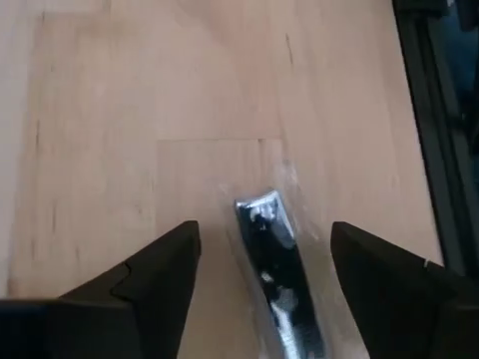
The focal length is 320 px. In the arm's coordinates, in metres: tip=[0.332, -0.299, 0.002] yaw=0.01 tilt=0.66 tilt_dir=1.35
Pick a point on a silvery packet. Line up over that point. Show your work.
Silvery packet: at (271, 268)
Where the gripper would land: (267, 238)
Error right in the picture ≈ -0.002 m
Error up in the picture ≈ -0.010 m
Picture right, in the arm's axes = (cos(yaw), sin(yaw)) = (cos(0.01), sin(0.01)) = (1.000, 0.010)
Picture up, in the arm's axes = (-sin(yaw), cos(yaw)) = (-0.010, 1.000)
Move = error right * picture right + error up * picture up = -0.002 * (1.000, 0.010) + (-0.010) * (-0.010, 1.000) = (-0.002, -0.010) m
New position = tip + move = (0.332, -0.299) + (-0.002, -0.010) = (0.330, -0.309) m
Distance to move = sqrt((-0.002)^2 + (-0.010)^2) = 0.010 m
Lined up before the move (within 0.02 m)? 0.010 < 0.02, so yes
